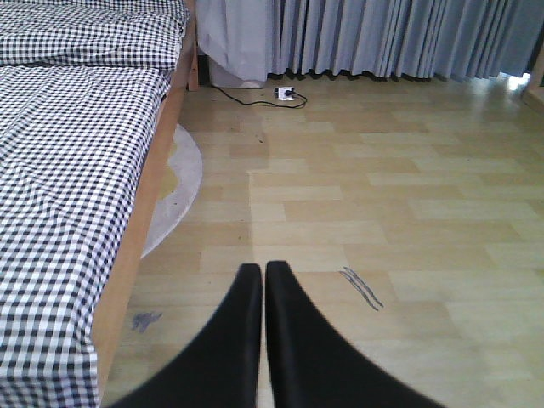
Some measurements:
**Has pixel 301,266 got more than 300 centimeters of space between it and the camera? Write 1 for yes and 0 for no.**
0

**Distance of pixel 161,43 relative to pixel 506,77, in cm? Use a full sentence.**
Measured in 3D, the distance from pixel 506,77 to pixel 161,43 is 249.5 centimeters.

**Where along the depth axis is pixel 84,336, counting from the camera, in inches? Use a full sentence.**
In this image, the depth of pixel 84,336 is roughly 25.7 inches.

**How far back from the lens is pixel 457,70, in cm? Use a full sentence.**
In this image, the depth of pixel 457,70 is roughly 282.5 centimeters.

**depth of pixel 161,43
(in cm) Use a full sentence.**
The estimated depth of pixel 161,43 from the camera is 150.6 centimeters.

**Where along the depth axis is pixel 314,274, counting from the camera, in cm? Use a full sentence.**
Measured from the camera, pixel 314,274 is 138.2 centimeters away.

